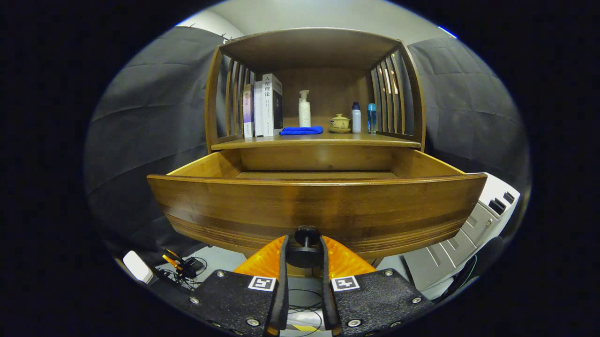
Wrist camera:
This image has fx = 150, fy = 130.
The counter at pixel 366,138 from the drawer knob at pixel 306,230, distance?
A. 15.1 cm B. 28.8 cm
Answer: B. 28.8 cm
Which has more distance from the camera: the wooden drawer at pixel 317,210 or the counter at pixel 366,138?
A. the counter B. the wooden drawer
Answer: A. the counter
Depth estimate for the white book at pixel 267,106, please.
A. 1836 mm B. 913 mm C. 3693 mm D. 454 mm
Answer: D. 454 mm
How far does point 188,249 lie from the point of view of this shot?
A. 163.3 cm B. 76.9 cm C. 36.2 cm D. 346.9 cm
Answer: B. 76.9 cm
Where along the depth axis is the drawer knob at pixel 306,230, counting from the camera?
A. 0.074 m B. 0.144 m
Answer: B. 0.144 m
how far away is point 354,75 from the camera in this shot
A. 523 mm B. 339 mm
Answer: A. 523 mm
